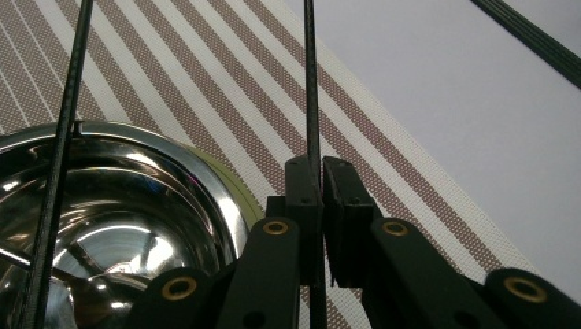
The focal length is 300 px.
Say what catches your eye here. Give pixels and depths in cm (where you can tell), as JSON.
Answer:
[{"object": "thin black rod", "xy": [311, 103]}, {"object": "striped placemat", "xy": [206, 82], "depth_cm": 19.5}, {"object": "shiny steel bowl", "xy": [137, 206], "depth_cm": 14.7}]

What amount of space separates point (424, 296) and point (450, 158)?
0.163 meters

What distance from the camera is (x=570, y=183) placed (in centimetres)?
19.3

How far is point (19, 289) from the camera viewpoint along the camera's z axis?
0.128m

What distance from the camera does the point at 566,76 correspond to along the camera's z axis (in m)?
0.226

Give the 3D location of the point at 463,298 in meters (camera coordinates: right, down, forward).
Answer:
(0.030, 0.023, 0.050)

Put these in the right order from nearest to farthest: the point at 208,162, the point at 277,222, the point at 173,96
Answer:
1. the point at 277,222
2. the point at 208,162
3. the point at 173,96

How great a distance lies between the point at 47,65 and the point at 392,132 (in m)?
0.227

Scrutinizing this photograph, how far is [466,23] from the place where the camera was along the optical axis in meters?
0.240

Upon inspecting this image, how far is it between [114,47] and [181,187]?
0.448 feet

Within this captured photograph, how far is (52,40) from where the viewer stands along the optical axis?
19.7cm

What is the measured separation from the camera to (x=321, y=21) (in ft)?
0.740

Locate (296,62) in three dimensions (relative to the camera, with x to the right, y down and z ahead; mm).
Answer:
(4, -72, 208)

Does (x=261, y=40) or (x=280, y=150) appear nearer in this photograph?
(x=280, y=150)

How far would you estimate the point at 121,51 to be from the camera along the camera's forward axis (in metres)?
0.199

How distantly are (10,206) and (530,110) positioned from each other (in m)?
0.309

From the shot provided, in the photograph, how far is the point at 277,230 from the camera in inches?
2.80

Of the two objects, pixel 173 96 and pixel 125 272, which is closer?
pixel 125 272
